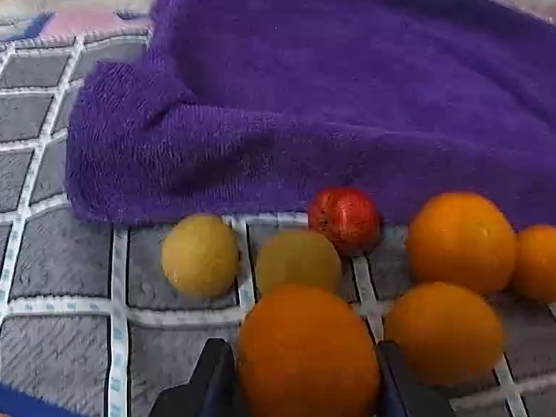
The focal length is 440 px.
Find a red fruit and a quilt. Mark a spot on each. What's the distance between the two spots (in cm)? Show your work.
Red fruit: at (344, 216), depth ~ 14.4 cm
Quilt: at (36, 144), depth ~ 15.6 cm
Gap across the image ~ 12.8 cm
Depth gap = 15.6 - 14.4 = 1.2 cm
Straight-line distance = sqrt(gap across the image**2 + depth gap**2) = sqrt(12.8**2 + 1.2**2) = 12.9 cm
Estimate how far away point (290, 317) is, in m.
0.10
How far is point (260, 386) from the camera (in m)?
0.10
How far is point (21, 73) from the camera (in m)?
0.18
